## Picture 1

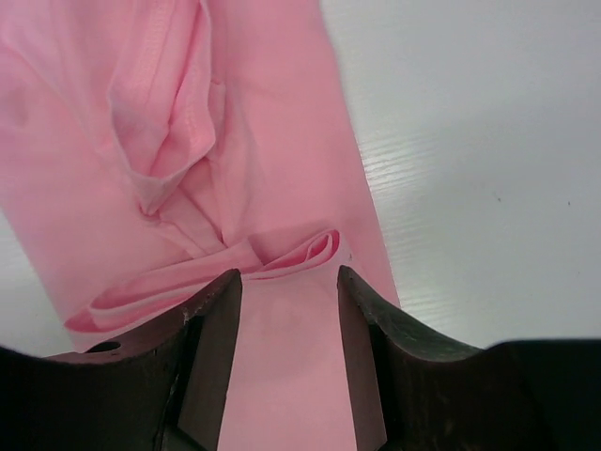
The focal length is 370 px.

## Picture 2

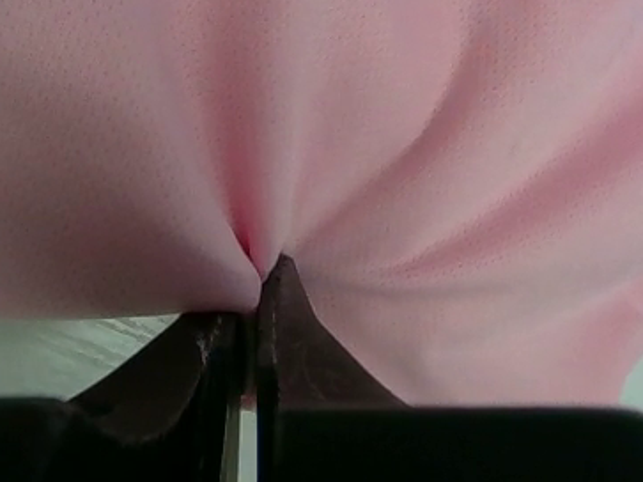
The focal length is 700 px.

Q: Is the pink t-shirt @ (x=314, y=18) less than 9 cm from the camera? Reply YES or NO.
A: NO
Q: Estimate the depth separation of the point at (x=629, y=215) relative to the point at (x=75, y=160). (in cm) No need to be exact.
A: roughly 6 cm
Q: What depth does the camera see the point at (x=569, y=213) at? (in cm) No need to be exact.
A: roughly 17 cm
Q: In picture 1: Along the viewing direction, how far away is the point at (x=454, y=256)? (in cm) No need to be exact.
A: roughly 25 cm
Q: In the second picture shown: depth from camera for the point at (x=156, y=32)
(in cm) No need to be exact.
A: roughly 12 cm
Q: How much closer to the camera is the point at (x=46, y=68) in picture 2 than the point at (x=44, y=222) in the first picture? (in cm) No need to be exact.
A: 12 cm
